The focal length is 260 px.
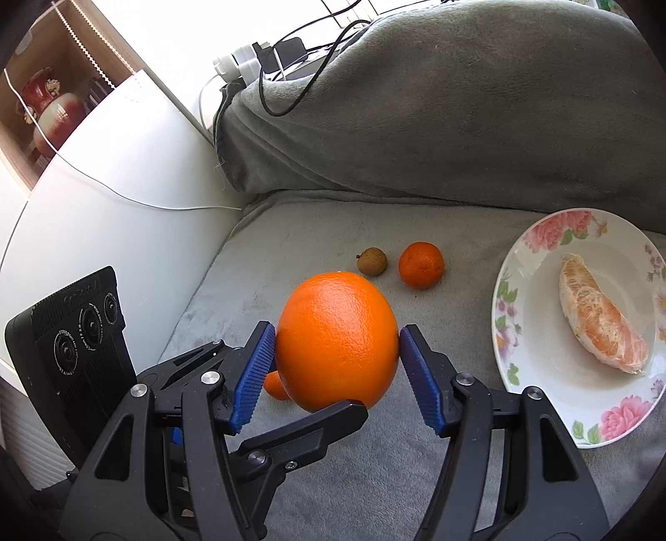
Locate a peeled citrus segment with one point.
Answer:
(600, 325)

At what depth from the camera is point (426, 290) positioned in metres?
0.214

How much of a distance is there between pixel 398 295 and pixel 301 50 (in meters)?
0.332

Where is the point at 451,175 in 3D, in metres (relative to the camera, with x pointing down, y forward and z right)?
(-0.084, 0.218, 0.112)

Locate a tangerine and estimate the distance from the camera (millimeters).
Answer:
[421, 264], 198 millimeters

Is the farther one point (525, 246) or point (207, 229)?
point (207, 229)

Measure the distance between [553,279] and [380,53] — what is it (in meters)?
0.215

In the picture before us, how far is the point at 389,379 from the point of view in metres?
0.106

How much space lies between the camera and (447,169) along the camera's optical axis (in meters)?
0.214

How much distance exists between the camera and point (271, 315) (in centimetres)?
29.5

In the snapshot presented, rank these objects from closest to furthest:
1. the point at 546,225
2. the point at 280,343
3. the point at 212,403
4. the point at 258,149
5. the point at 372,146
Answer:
the point at 212,403
the point at 280,343
the point at 546,225
the point at 372,146
the point at 258,149

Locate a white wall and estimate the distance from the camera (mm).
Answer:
(125, 216), 323 mm

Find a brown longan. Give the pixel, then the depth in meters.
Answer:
(371, 261), 0.239 meters

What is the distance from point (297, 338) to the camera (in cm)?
10.6

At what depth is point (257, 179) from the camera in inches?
16.03

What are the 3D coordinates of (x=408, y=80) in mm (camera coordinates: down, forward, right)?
(-136, 150, 55)

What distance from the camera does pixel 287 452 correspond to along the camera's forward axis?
75mm

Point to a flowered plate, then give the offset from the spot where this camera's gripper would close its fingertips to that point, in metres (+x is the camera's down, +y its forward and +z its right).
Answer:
[512, 291], offset (-0.016, 0.020, 0.125)

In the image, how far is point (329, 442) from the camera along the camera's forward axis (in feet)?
0.284

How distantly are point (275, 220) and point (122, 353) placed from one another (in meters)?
0.334

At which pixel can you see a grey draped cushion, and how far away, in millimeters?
[458,125], 162 millimeters

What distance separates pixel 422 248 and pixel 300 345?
0.462ft

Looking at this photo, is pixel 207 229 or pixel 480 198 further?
pixel 207 229
